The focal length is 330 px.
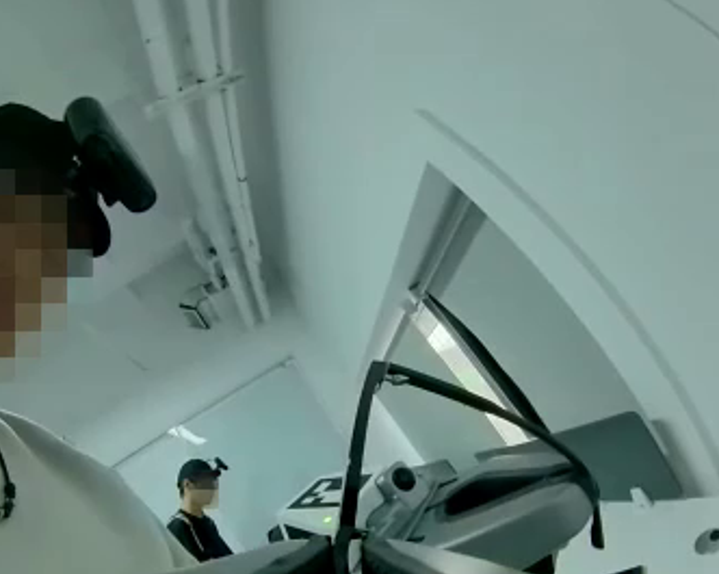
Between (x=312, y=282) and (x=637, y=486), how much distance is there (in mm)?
2020

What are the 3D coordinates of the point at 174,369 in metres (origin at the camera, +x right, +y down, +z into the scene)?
(-1.527, 0.614, 2.384)

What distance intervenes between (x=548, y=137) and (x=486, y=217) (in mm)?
452

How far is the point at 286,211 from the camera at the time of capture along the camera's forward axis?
2.063 m

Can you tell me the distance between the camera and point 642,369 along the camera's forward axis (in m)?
0.549

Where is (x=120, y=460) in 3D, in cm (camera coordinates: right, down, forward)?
(-185.4, 122.1, 188.4)

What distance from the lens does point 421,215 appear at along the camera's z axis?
1105 mm

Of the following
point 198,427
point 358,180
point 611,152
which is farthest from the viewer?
point 198,427

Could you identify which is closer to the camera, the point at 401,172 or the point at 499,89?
the point at 499,89

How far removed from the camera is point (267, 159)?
1958 millimetres

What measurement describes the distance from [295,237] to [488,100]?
64.05 inches

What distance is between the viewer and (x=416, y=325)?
1.639m

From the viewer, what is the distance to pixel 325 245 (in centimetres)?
178.8

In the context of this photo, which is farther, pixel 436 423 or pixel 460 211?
pixel 436 423

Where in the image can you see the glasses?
(354,494)

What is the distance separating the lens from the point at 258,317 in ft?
9.215

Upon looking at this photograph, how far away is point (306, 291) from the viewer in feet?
8.114

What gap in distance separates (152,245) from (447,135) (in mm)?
2516
